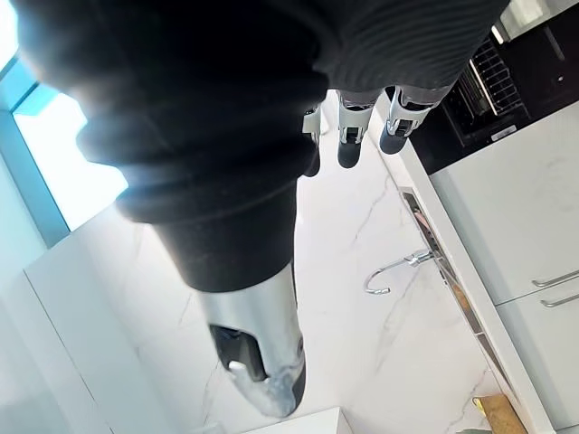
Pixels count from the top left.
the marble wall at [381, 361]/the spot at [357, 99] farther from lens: The marble wall at [381, 361]
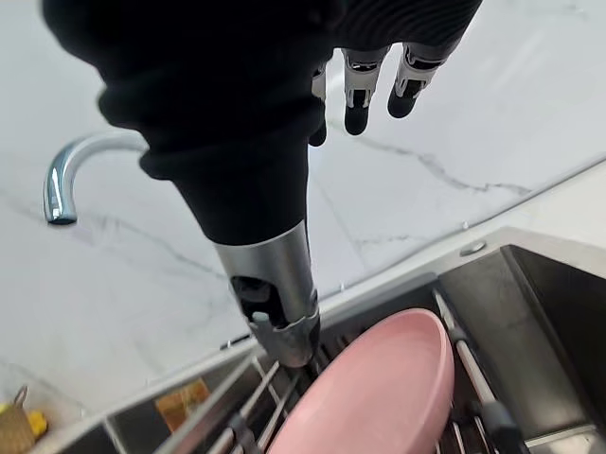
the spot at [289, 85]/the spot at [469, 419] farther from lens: The spot at [469, 419]
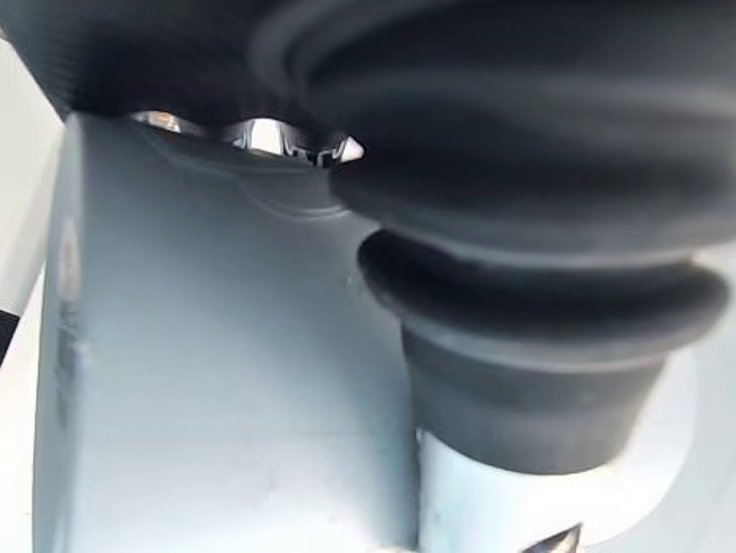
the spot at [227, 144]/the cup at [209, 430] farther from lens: The spot at [227, 144]
